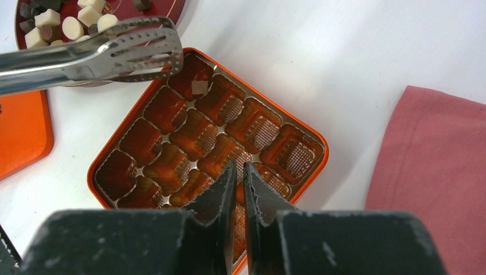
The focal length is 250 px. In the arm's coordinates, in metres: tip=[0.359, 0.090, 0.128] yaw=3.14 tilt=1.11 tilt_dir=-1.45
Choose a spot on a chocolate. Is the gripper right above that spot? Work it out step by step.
Chocolate: pixel (51, 34)
Spot straight below the gripper: (269, 176)
Offset right in the image: about -0.325 m
Offset up in the image: about 0.219 m
Image right, in the arm's axes = (cos(yaw), sin(yaw)) = (cos(3.14), sin(3.14)) = (-1.000, 0.002)
Image up, in the arm's axes = (-sin(yaw), cos(yaw)) = (-0.002, -1.000)
Move = offset right * image right + offset up * image up = -0.325 * (-1.000, 0.002) + 0.219 * (-0.002, -1.000) = (0.325, -0.220) m
Goal = tip + move = (0.359, 0.090) + (0.325, -0.220) = (0.684, -0.130) m
Distance to move = sqrt(0.325^2 + (-0.220)^2) = 0.392 m
Lined up (within 0.02 m)? 0.392 >= 0.02, so no
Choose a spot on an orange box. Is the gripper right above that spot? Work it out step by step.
Orange box: pixel (267, 138)
Spot straight below the gripper: (269, 176)
Offset right in the image: about 0.001 m
Offset up in the image: about 0.039 m
Image right, in the arm's axes = (cos(yaw), sin(yaw)) = (cos(3.14), sin(3.14)) = (-1.000, 0.002)
Image up, in the arm's axes = (-sin(yaw), cos(yaw)) = (-0.002, -1.000)
Move = offset right * image right + offset up * image up = 0.001 * (-1.000, 0.002) + 0.039 * (-0.002, -1.000) = (-0.001, -0.039) m
Goal = tip + move = (0.359, 0.090) + (-0.001, -0.039) = (0.358, 0.051) m
Distance to move = sqrt((-0.001)^2 + (-0.039)^2) = 0.039 m
Lined up (within 0.02 m)? 0.039 >= 0.02, so no
